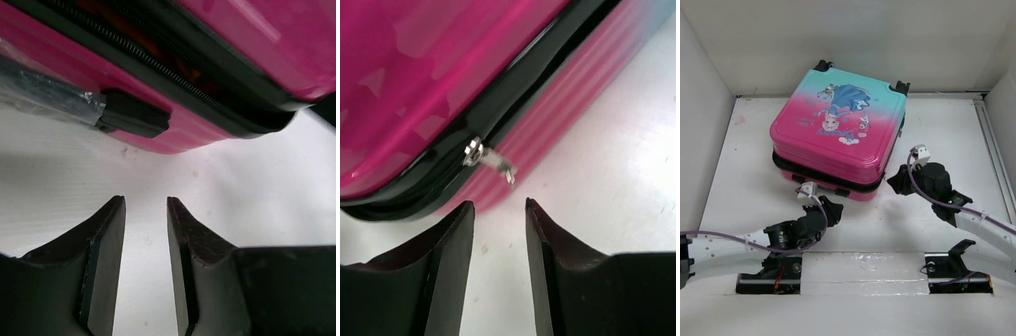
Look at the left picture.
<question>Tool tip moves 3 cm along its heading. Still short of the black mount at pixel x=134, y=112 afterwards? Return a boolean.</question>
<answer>true</answer>
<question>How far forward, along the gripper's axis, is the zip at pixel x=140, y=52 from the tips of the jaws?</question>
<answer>38 mm</answer>
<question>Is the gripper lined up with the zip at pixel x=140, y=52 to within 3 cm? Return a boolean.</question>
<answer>false</answer>
